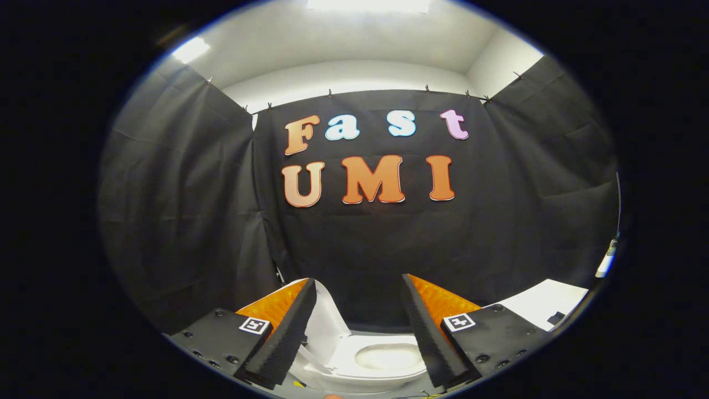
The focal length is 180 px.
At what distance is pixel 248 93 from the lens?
131.5 centimetres

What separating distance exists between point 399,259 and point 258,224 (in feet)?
3.326

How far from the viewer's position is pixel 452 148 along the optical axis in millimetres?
1024

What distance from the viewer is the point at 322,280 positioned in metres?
1.163

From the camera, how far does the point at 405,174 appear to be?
1065 mm

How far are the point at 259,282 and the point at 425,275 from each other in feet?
3.796

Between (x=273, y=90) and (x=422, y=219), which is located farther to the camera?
(x=273, y=90)

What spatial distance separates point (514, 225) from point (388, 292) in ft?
3.382

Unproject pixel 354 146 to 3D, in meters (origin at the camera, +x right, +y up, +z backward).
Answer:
(-0.042, 0.447, -1.116)

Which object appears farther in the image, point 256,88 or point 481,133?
point 256,88

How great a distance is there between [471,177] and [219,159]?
5.481 ft

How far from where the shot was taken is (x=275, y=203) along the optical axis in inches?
48.16

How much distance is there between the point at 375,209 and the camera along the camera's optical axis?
109.0 cm

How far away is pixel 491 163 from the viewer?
38.26 inches

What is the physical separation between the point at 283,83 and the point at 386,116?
46.43 inches

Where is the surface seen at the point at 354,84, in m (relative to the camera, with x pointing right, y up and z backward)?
(-0.049, 1.168, -1.183)

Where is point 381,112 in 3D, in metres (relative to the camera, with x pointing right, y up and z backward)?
(0.147, 0.752, -1.094)

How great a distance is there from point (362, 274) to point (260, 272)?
73.9 cm

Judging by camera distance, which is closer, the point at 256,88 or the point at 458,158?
the point at 458,158

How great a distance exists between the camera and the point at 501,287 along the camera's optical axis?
90.2 cm

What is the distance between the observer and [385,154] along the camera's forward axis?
1.085 meters
